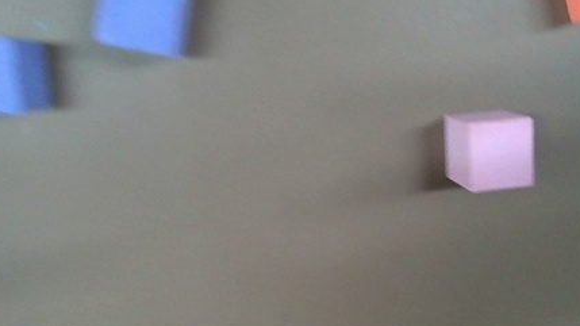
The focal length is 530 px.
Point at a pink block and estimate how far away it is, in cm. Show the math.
Pixel: (490, 144)
Opposite edges: (445, 152), (533, 150)
Size in the image = sqrt((533 - 445)**2 + (152 - 150)**2) = 88 px
True size ~ 8.3 cm
Depth = focal length * true size / size in the image = 530 * 8.3 / 88 = 50.0 cm
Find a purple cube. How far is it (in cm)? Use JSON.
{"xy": [141, 8], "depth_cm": 41.0}
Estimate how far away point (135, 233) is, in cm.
50.9
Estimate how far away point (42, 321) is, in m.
0.517
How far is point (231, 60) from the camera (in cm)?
48.5
